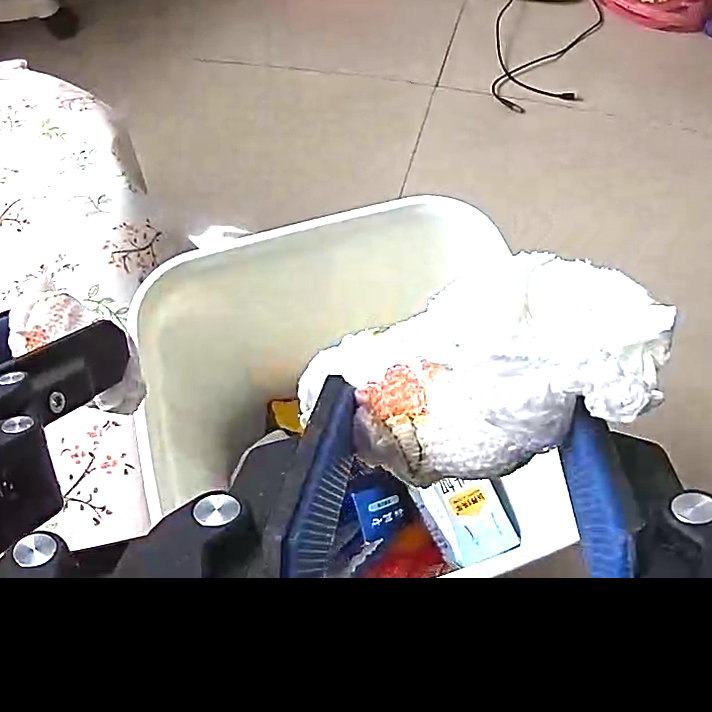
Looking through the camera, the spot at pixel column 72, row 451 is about 11.9 inches away.
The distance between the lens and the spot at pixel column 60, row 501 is 4.1 inches.
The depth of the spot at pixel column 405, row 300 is 16.7 inches.
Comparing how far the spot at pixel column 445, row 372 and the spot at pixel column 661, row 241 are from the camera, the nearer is the spot at pixel column 445, row 372.
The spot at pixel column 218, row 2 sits 41.2 inches from the camera.
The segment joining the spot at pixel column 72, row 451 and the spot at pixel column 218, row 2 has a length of 38.1 inches.
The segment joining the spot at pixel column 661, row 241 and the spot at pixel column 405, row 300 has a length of 16.4 inches.
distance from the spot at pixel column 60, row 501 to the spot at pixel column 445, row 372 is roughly 3.0 inches
